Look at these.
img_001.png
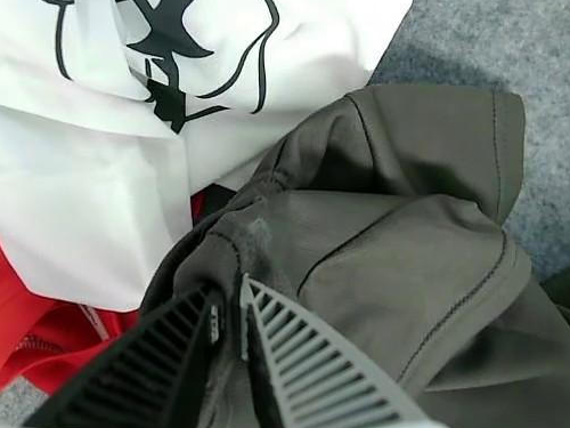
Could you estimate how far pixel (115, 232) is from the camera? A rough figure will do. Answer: About 21 centimeters.
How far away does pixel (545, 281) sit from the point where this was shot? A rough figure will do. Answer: About 28 centimeters.
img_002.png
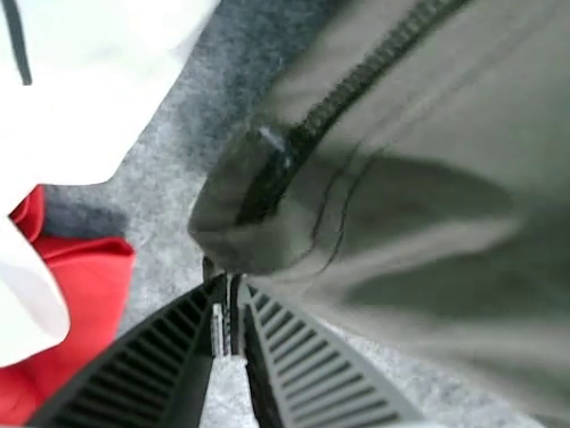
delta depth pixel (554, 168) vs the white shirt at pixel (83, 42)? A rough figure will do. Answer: About 4 centimeters.
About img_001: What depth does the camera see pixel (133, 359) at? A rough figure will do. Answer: About 10 centimeters.
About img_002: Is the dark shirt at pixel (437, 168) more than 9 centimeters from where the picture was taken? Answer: Yes.
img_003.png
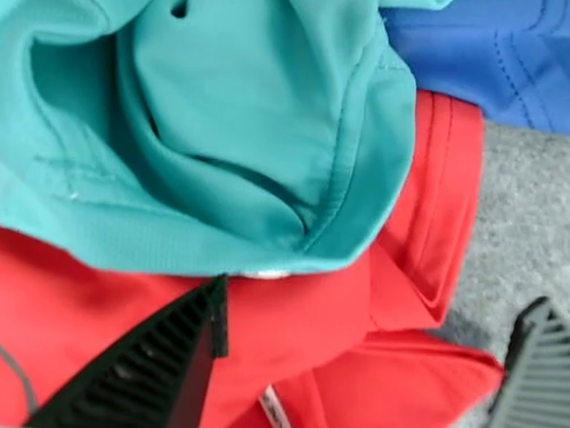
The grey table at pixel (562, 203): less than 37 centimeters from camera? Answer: Yes.
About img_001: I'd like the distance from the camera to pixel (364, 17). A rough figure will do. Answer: About 21 centimeters.
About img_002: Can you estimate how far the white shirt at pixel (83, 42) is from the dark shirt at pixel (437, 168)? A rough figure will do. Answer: About 10 centimeters.
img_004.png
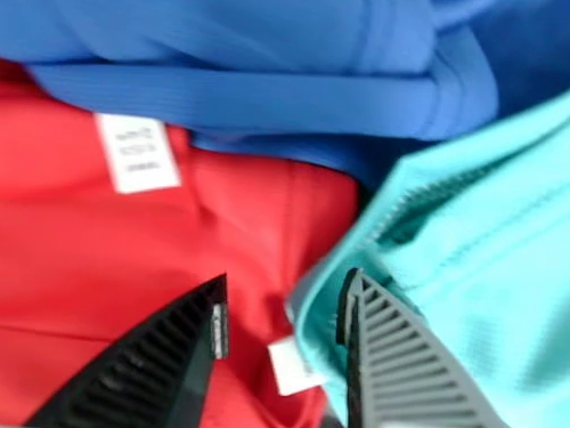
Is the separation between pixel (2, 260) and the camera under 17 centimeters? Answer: Yes.
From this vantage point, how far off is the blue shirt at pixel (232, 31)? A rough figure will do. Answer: About 10 centimeters.
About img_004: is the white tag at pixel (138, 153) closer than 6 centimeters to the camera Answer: No.
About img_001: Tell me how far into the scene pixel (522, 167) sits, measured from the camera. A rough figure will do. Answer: About 25 centimeters.
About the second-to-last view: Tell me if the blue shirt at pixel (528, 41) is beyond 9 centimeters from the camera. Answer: Yes.
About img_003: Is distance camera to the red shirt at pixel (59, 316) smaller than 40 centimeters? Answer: Yes.
